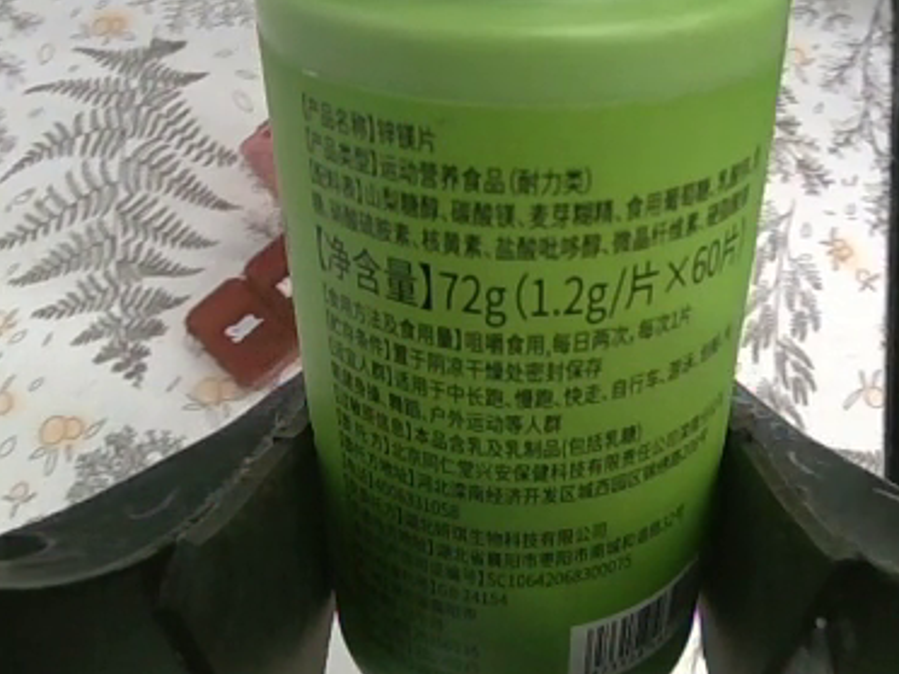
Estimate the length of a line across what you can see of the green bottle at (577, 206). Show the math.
Physical size ≈ 4.4 cm
Edge pixels: (283, 206), (757, 206)
Size in the image = 757 - 283 = 474 px
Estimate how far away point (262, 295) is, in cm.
36.1
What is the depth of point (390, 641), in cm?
10.8
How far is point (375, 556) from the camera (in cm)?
10.2
